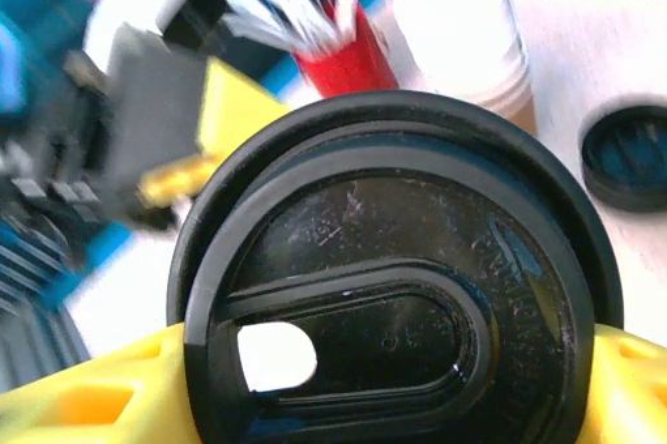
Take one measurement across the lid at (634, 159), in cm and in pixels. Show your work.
True span ≈ 8.8 cm
Endpoints: (610, 205), (663, 106)
Apparent span = √((663 - 610)² + (205 - 106)²) = 112 px
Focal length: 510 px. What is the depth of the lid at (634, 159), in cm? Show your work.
Distance = focal length · true span / apparent span = 510 · 8.8 / 112 = 40.1 cm
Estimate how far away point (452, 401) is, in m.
0.083
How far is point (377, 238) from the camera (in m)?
0.086
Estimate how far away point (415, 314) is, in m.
0.087
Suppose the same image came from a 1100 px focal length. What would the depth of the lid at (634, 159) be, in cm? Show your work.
Distance = focal length · true span / apparent span = 1100 · 8.8 / 112 = 86.4 cm
